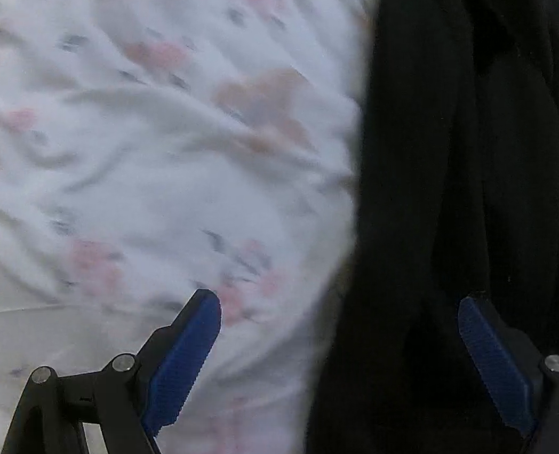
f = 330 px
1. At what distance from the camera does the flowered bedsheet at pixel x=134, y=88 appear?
about 164 millimetres
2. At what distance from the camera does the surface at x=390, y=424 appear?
about 149 millimetres
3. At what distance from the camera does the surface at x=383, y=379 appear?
about 153 millimetres
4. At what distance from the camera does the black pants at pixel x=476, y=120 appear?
about 175 millimetres
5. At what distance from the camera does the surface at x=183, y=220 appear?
about 160 millimetres
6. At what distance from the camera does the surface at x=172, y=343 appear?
about 85 millimetres
